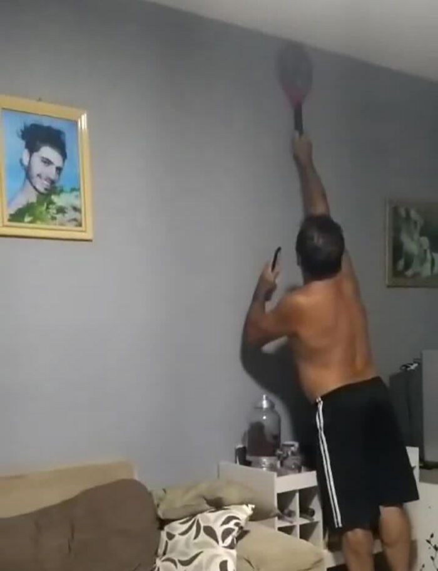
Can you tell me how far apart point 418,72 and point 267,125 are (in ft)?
3.41

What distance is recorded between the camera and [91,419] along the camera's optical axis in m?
2.61

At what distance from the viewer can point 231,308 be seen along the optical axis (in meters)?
3.02

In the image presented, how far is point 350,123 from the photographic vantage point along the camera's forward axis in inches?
137

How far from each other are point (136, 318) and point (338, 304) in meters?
0.75

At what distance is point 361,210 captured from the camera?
11.6 feet

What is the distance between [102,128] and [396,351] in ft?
5.90

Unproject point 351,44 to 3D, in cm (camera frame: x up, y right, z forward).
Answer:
(104, 57, 335)

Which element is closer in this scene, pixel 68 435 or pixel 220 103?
pixel 68 435

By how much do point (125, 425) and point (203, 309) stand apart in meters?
0.53

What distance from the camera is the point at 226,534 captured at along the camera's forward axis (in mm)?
2303

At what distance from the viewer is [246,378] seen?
306cm

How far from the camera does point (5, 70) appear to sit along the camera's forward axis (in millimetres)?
2461

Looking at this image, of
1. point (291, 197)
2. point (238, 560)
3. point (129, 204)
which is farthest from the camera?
point (291, 197)

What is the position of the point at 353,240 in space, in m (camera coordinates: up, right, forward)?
(0.20, 0.61, 3.50)

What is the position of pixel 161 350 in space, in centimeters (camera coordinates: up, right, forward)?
(-23, -21, 280)

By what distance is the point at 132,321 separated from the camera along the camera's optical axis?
8.95 feet

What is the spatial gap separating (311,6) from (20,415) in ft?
5.96

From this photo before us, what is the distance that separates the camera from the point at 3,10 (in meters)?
2.46

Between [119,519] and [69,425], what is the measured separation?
0.41m

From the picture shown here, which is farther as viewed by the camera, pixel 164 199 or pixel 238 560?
pixel 164 199

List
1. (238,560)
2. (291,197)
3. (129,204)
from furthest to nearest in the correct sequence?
(291,197) → (129,204) → (238,560)
